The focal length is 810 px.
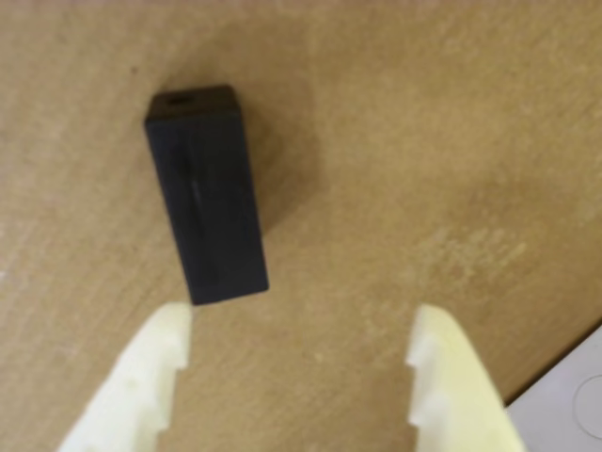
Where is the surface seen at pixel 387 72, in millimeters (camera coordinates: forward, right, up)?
(167, 18, 30)

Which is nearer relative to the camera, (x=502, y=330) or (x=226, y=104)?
(x=226, y=104)

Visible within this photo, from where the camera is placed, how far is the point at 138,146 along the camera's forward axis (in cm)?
16.7

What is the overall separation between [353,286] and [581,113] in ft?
0.213

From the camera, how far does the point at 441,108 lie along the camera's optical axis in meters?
0.172

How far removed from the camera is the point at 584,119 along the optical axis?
0.591 ft

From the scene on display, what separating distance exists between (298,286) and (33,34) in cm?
8.0

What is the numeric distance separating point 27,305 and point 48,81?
0.053m

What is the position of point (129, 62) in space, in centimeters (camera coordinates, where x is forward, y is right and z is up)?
(15.9, -3.4, 3.0)

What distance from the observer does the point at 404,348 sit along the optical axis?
0.206 m

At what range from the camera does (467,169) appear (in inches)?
7.13

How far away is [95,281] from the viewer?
180mm

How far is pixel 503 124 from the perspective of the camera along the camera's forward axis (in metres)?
0.177

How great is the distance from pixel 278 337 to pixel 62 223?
0.059 meters

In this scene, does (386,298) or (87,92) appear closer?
(87,92)

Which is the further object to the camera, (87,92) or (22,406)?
(22,406)

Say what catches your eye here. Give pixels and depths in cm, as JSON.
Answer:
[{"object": "block", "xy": [207, 193], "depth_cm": 14.7}]

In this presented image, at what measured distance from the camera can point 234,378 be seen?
0.657ft
